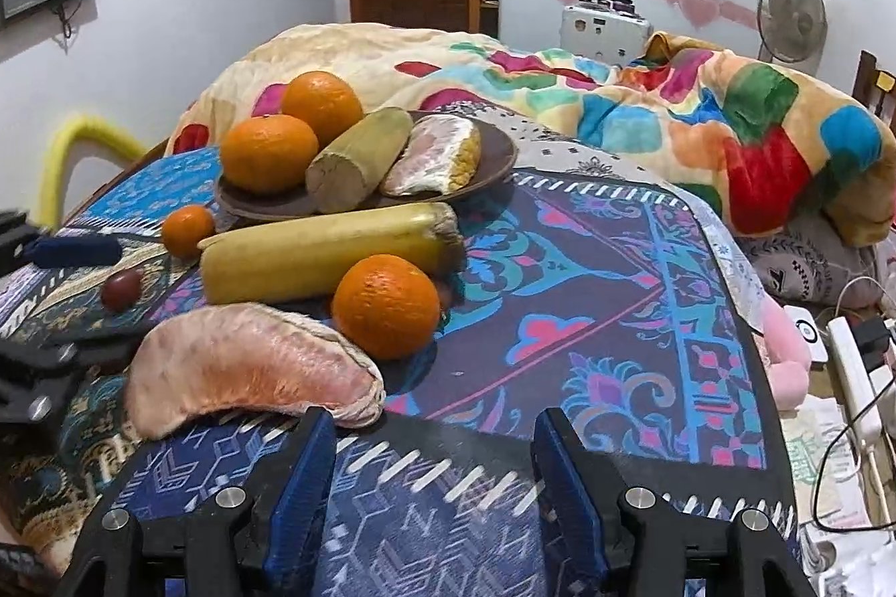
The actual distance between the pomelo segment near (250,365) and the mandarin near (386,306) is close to 48 mm.
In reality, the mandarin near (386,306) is 36 mm wide.
